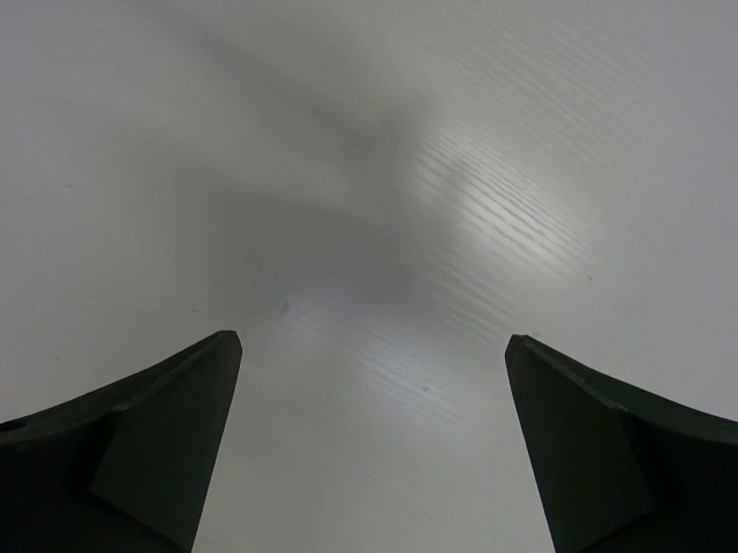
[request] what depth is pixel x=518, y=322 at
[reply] 0.241 m.
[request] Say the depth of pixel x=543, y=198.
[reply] 0.223 m.
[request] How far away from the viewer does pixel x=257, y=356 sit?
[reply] 0.251 m.
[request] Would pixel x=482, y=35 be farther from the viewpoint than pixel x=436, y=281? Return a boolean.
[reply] False
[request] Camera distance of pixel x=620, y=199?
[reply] 0.222 m.
